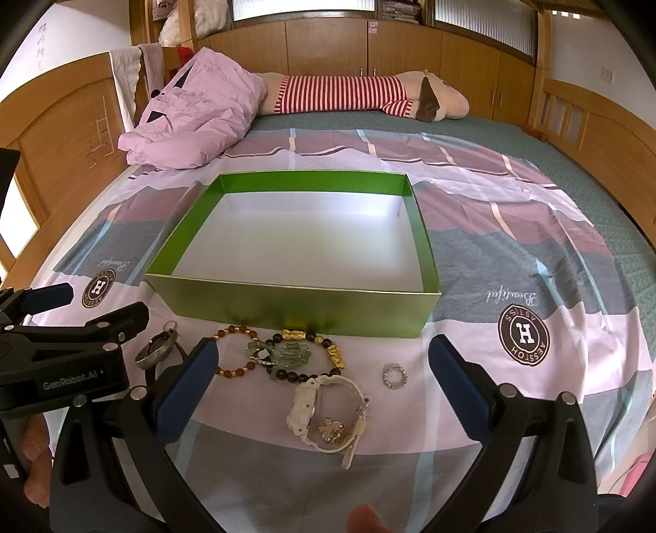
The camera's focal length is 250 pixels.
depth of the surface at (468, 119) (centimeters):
94.5
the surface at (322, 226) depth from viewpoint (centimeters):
35.2
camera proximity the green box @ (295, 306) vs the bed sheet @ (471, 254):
green box
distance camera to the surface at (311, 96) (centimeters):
83.1
